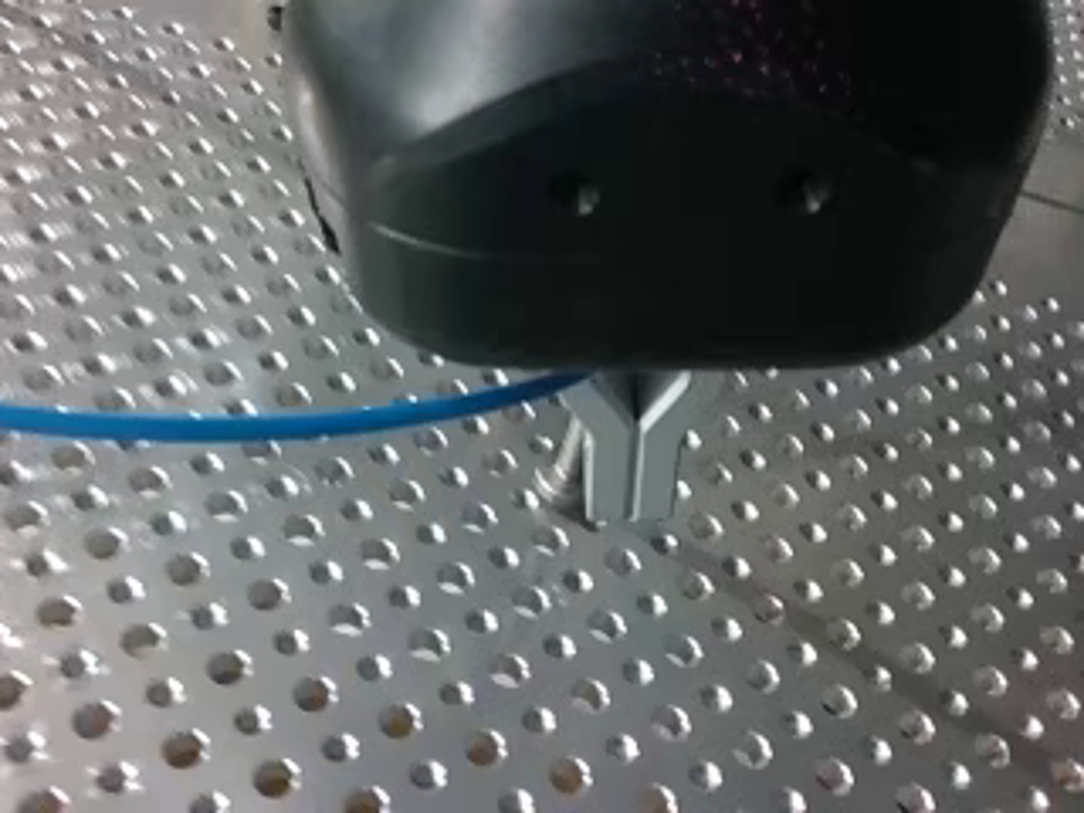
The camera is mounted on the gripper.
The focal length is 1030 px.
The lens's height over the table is 22.0 cm.
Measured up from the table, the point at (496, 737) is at 0.0 cm.
